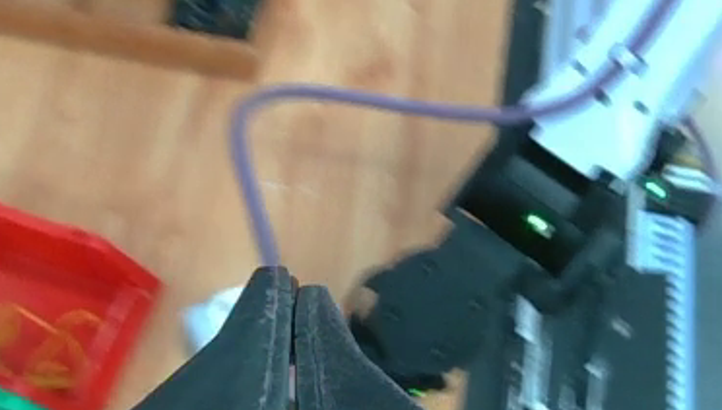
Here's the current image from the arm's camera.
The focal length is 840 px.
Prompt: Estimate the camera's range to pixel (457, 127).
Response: 0.741 m.

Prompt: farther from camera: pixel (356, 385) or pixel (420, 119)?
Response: Pixel (420, 119).

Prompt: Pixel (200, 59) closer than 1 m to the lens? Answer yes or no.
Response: Yes.

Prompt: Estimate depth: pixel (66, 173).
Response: 0.694 m.

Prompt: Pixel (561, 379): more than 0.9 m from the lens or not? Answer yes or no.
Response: No.

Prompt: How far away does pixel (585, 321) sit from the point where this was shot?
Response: 0.668 m.

